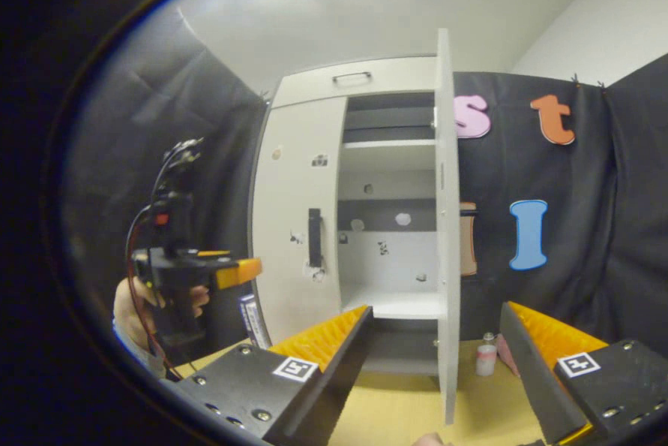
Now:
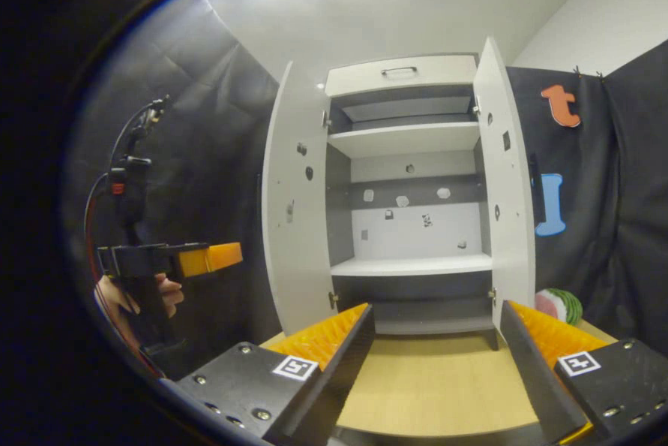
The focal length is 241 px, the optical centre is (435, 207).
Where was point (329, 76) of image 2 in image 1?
[280, 85]
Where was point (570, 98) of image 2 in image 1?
[565, 111]
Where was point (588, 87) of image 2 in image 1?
[586, 99]
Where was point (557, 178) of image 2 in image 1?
[541, 205]
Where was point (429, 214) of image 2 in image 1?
[385, 241]
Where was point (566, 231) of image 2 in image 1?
[546, 266]
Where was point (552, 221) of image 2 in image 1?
[529, 253]
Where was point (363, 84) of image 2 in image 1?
[312, 93]
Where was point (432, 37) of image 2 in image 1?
[426, 41]
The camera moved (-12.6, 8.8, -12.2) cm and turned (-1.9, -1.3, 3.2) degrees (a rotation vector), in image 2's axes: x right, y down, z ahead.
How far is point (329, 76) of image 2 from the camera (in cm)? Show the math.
Match in image 1: (280, 85)
Lens distortion: too large to triangulate
Depth ~ 66.8 cm
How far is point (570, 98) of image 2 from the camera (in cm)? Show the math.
Match in image 1: (565, 111)
Lens distortion: too large to triangulate
Depth ~ 98.6 cm
